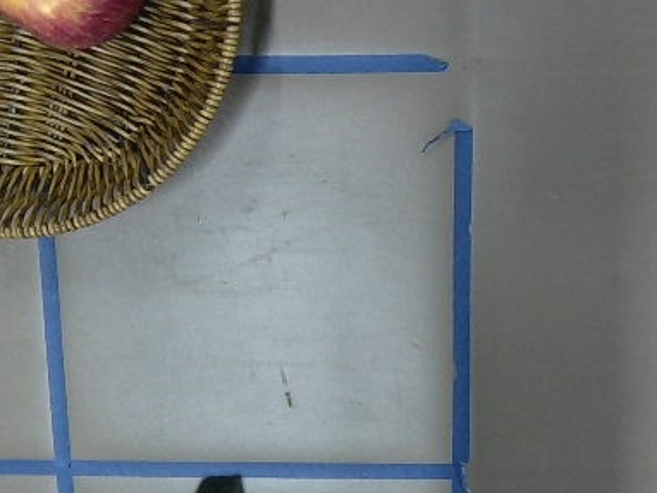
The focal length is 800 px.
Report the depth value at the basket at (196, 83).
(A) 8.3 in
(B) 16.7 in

(B) 16.7 in

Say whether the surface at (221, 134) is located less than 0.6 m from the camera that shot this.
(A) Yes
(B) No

(A) Yes

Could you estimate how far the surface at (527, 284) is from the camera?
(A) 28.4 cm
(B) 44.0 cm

(B) 44.0 cm

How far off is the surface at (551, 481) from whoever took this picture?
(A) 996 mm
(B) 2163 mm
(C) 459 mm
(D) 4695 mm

(C) 459 mm

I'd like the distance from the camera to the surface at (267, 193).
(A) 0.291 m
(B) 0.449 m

(B) 0.449 m

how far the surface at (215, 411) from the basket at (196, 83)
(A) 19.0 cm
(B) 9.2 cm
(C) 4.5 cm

(A) 19.0 cm

